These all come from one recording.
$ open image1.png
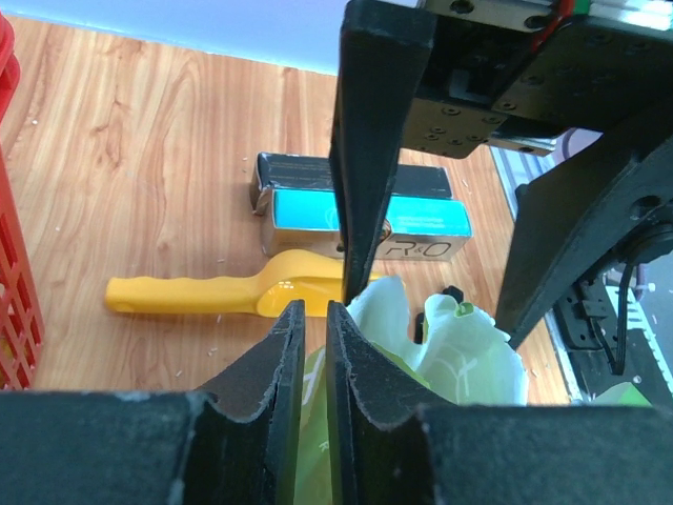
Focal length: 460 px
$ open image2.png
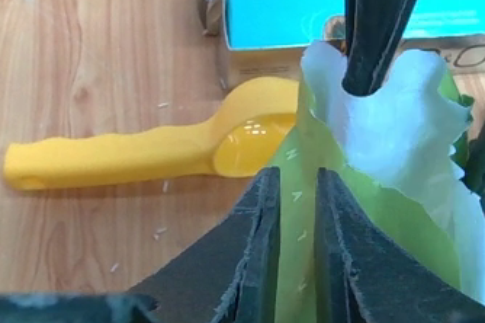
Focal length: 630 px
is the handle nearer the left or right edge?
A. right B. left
B. left
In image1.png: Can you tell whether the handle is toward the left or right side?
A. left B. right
A. left
